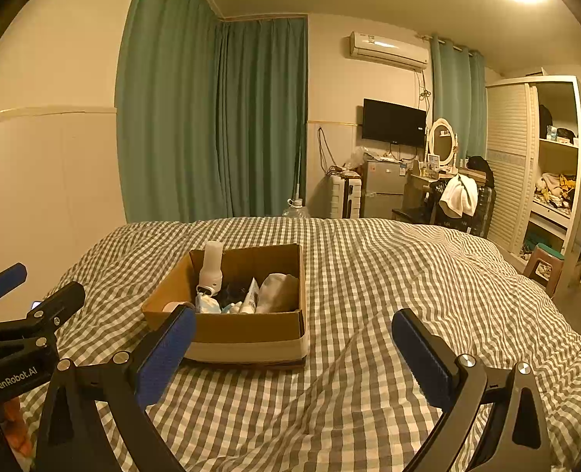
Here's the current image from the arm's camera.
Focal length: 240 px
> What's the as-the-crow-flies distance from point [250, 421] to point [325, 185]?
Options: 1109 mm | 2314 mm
2314 mm
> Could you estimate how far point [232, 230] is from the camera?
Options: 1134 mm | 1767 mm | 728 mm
728 mm
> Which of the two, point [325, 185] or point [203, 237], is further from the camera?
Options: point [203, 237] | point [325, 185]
point [325, 185]
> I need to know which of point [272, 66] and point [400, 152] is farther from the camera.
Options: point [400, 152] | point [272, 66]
point [400, 152]
